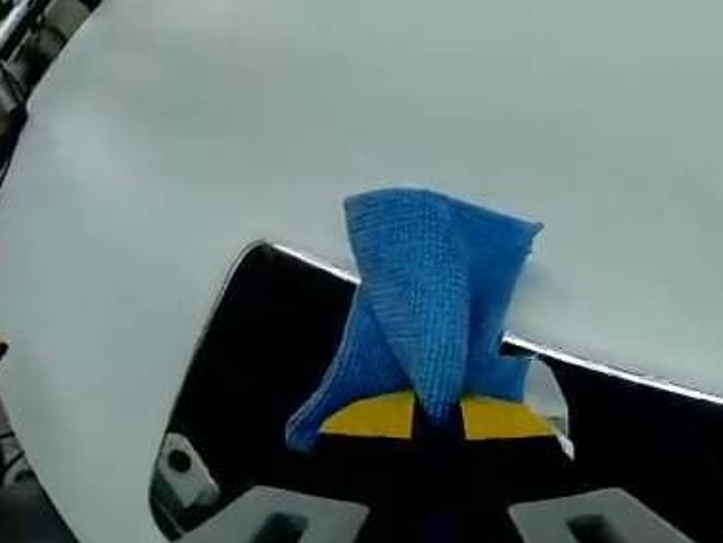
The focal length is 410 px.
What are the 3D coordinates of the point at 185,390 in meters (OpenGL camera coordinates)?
(-0.084, -0.058, -0.173)

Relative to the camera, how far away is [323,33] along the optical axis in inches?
8.75

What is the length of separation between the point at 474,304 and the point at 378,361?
0.113ft

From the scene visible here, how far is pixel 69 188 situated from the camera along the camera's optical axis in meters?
0.272

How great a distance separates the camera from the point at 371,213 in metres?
0.126

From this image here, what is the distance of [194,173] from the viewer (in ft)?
0.714

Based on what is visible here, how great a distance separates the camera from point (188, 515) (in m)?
0.155

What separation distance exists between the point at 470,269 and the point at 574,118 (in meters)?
0.101

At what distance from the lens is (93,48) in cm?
37.3

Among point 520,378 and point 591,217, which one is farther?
point 591,217

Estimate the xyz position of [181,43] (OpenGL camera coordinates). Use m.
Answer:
(-0.161, 0.185, -0.280)

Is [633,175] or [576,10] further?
[576,10]

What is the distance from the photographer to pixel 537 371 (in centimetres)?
12.4

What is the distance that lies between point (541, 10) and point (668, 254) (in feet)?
0.508

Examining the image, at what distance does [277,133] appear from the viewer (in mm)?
206

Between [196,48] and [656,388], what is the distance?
0.357 metres

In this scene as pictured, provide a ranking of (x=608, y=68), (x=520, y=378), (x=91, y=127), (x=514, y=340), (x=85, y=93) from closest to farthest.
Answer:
1. (x=520, y=378)
2. (x=514, y=340)
3. (x=608, y=68)
4. (x=91, y=127)
5. (x=85, y=93)

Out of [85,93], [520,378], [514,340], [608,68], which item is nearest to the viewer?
[520,378]

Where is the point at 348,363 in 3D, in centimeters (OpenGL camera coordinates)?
(-0.5, -3.0, -12.9)

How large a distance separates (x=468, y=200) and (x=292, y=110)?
11.2cm

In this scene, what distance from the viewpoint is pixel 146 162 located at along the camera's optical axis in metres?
0.239

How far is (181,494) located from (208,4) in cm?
37.1

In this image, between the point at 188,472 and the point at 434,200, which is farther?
the point at 188,472
